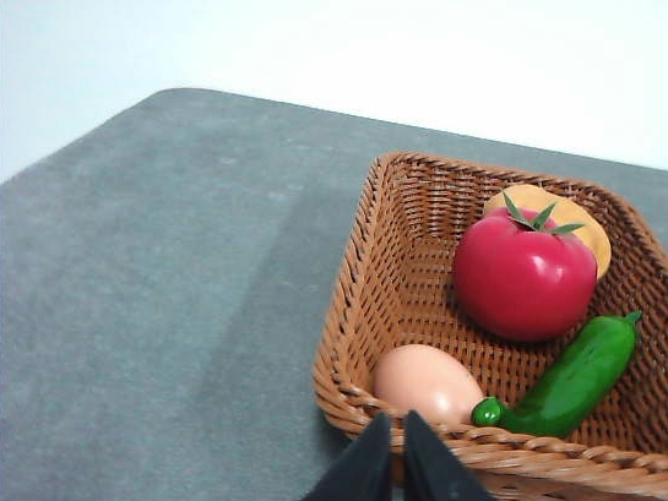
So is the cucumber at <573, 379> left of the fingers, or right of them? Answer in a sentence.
To bring the tool in line with the cucumber at <573, 379>, nudge it right.

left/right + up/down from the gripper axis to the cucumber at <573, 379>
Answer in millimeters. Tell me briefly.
Move 85mm right and 64mm down.

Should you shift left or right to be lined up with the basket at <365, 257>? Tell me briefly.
Measured against the claw, the basket at <365, 257> lies left.

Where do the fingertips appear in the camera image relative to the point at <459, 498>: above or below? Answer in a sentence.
In the camera image, the fingertips are above the point at <459, 498>.

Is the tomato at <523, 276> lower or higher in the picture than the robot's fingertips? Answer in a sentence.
In the picture, the tomato at <523, 276> appears higher than the robot's fingertips.

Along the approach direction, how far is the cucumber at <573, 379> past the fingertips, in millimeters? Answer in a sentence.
In the pointing direction, the distance still to close between the jaws and the cucumber at <573, 379> is 138mm.

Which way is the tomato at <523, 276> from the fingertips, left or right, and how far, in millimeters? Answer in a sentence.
The left/right gap between the gripper fingers and the tomato at <523, 276> measures 67mm right.

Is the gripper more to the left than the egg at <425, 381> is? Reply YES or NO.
YES.

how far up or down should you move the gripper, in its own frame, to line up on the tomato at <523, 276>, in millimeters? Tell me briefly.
Shift 25mm down.

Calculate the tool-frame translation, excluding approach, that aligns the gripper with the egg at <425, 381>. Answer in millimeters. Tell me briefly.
Go 11mm right and 49mm down.

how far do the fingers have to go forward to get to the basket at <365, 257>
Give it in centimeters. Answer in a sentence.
Along where the gripper points, the separation between its tips and the basket at <365, 257> is 16.9cm.

